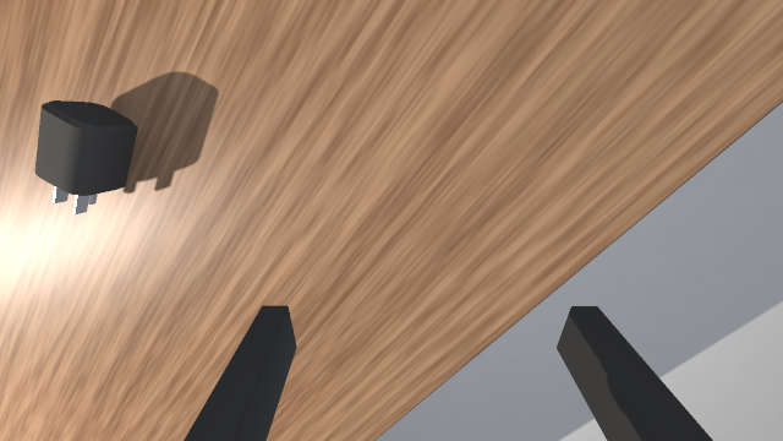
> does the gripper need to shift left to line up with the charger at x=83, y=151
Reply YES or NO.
YES
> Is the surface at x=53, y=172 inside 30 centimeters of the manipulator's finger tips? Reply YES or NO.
YES
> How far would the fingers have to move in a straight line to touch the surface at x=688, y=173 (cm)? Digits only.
14.5
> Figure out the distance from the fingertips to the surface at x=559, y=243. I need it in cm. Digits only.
10.6
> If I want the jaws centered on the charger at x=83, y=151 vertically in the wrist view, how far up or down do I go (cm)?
up: 2.8
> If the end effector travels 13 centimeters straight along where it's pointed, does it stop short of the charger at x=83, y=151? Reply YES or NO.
NO
